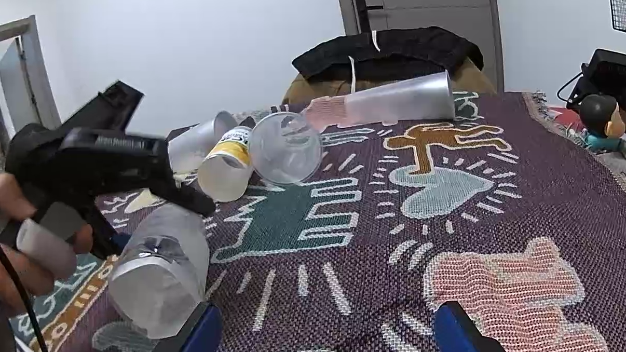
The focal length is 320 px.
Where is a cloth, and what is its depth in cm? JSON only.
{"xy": [419, 52], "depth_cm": 67.5}
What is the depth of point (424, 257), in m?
0.217
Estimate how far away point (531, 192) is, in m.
0.265
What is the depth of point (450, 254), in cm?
21.7
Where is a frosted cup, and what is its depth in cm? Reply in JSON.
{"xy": [286, 150], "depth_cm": 36.1}
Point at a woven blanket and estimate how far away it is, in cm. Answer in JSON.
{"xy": [329, 276], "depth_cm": 23.0}
